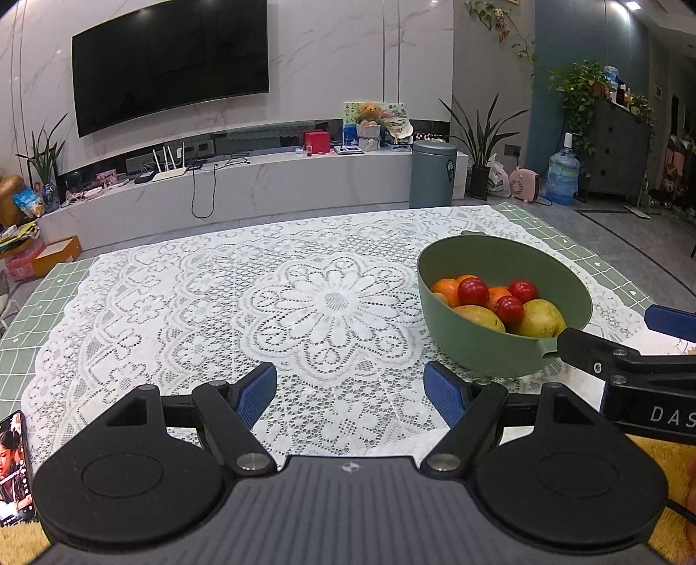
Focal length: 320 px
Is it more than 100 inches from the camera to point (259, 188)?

no

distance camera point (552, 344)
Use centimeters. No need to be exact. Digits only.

22

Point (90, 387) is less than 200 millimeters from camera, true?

no

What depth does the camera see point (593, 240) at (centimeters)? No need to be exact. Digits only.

159

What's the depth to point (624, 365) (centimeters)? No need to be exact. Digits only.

9

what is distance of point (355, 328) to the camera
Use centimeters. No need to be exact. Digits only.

37

